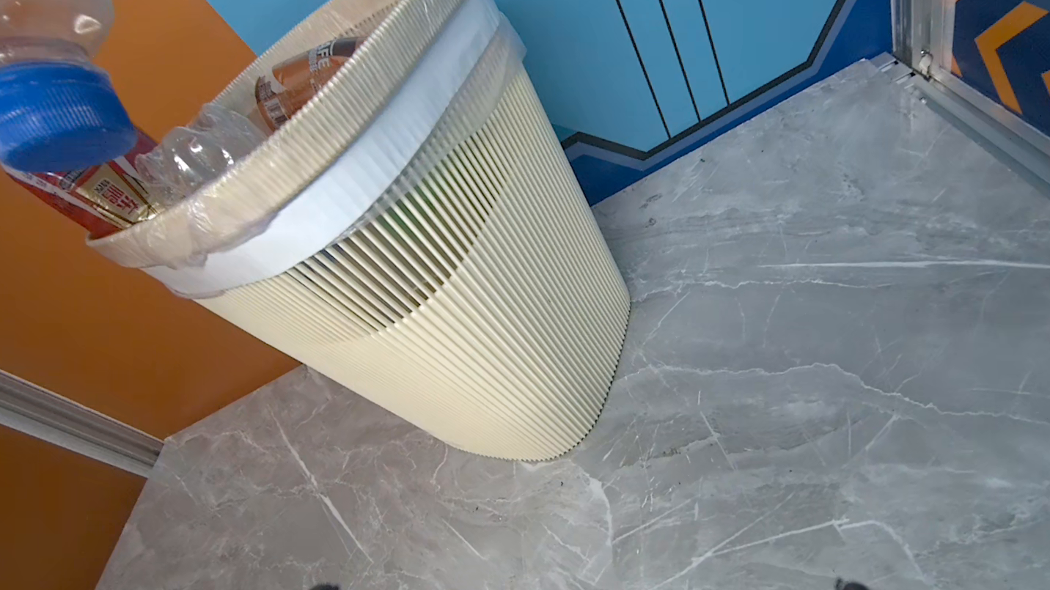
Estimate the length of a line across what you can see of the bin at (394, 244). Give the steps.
Actual span ~ 37.5 cm
Edge pixels: (252, 64), (610, 380)
Span in the image = sqrt((610 - 252)**2 + (380 - 64)**2) = 478 px
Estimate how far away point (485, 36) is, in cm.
28.6
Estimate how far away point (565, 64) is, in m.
0.51
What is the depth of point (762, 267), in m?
0.43
